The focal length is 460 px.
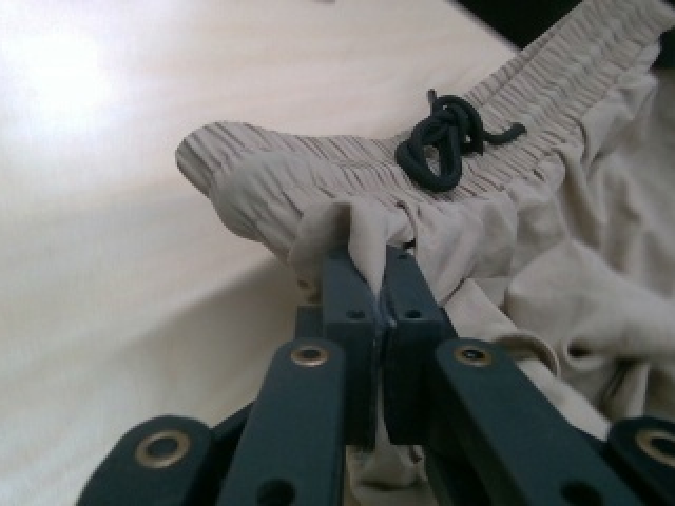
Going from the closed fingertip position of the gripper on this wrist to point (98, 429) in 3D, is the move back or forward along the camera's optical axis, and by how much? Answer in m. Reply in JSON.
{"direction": "forward", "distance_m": 0.026}

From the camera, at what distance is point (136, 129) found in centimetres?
22.8

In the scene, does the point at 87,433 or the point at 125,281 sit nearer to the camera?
the point at 87,433

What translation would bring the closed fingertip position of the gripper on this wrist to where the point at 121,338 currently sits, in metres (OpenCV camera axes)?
(-0.082, 0.023, 0.046)

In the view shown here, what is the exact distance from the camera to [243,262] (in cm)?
20.3

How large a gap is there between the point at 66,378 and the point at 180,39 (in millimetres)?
238

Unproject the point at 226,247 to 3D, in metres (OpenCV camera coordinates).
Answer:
(-0.050, -0.002, 0.205)

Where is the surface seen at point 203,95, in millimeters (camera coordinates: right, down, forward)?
(-80, -93, 268)

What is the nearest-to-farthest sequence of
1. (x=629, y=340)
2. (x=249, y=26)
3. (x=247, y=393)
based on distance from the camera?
(x=247, y=393), (x=629, y=340), (x=249, y=26)

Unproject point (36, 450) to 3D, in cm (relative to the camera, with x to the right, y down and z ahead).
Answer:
(-8.8, 5.8, 12.9)

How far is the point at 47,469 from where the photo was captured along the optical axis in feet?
0.419

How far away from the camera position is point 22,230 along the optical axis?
169mm

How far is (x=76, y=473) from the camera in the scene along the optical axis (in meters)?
0.130

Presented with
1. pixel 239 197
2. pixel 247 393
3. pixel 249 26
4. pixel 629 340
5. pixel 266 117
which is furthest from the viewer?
pixel 249 26

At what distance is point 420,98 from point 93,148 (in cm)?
27.0

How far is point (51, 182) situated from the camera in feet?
0.617

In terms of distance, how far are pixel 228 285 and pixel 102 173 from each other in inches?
3.08

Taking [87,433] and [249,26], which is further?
[249,26]

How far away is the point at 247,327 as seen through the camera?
0.184 meters

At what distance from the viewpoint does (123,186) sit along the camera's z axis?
0.663 ft

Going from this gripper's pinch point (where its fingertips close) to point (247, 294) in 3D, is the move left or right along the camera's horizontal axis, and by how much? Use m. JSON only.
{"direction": "left", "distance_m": 0.044}

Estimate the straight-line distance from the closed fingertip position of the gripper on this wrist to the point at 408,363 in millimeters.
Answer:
36

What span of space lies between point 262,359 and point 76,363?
6.5cm

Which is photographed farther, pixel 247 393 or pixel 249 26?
pixel 249 26

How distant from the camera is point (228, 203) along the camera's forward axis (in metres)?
0.137

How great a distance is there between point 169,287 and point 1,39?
17.2 centimetres

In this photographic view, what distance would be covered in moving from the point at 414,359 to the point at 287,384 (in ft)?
0.086
